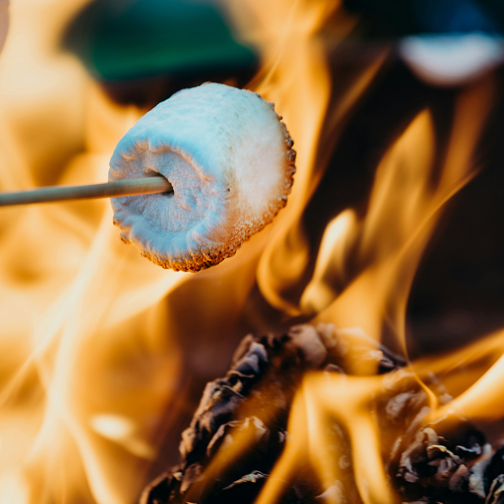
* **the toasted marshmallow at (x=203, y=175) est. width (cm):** 2.8
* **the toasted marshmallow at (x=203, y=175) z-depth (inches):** 4.3
